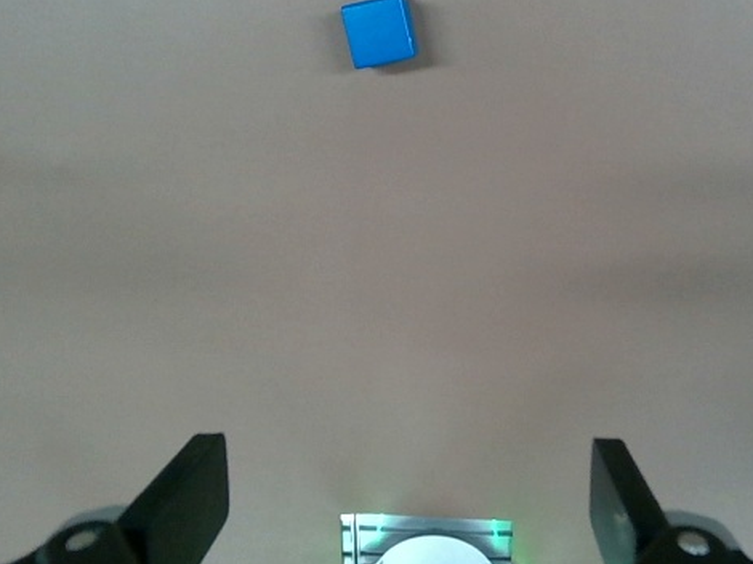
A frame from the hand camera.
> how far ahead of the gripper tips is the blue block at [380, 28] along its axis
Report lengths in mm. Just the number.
348
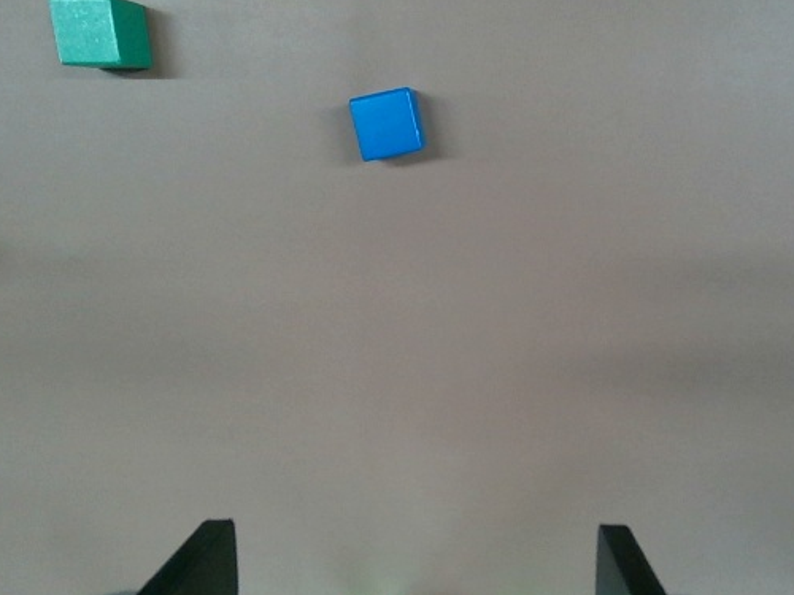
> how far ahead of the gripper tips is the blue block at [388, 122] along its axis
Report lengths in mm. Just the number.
350
